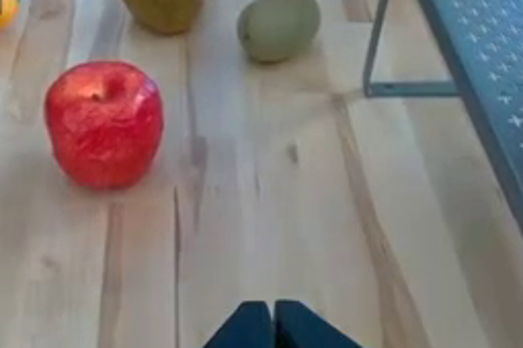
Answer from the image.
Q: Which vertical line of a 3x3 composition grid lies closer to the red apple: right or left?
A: left
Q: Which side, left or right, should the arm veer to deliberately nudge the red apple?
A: left
